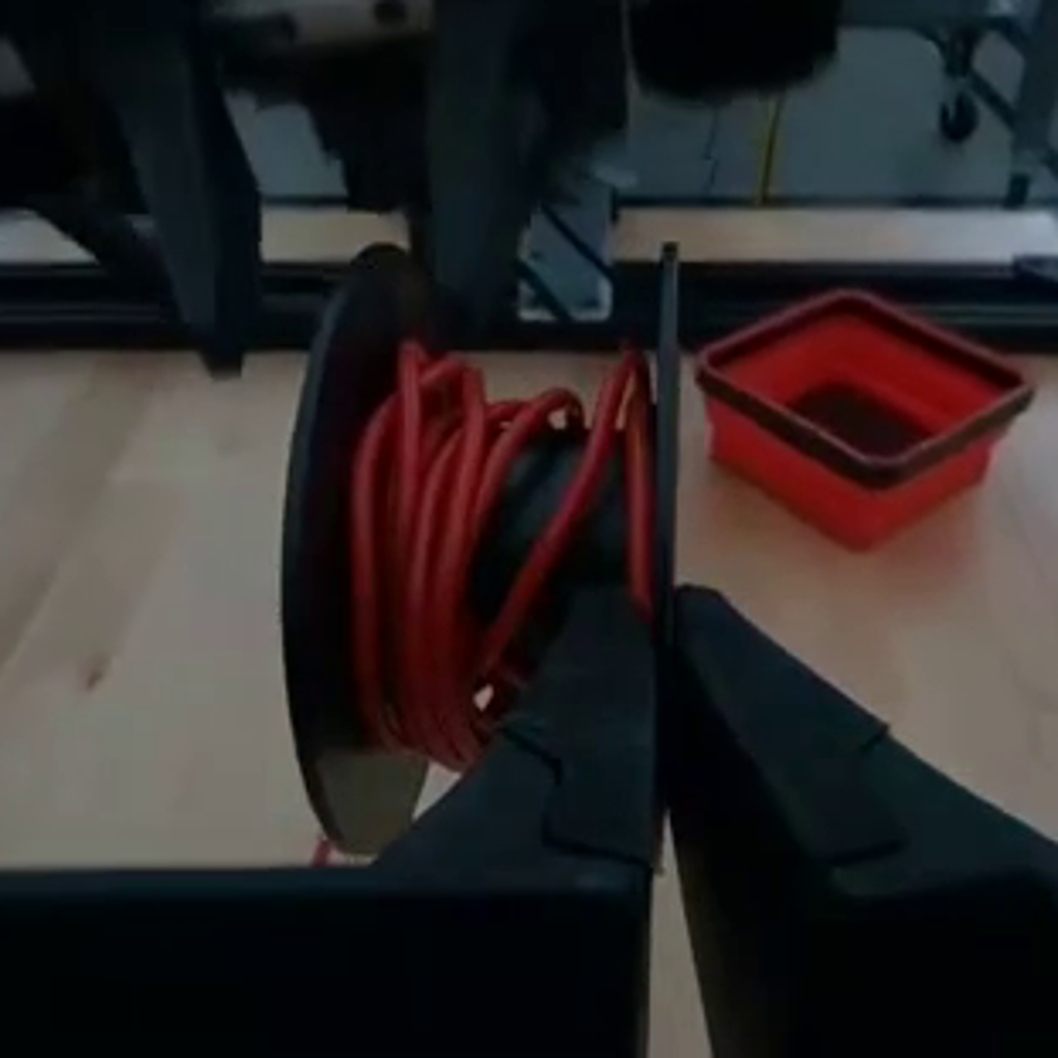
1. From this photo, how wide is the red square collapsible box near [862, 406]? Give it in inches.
About 4.9 in.
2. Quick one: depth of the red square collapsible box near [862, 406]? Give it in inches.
Estimated at 21.5 in.
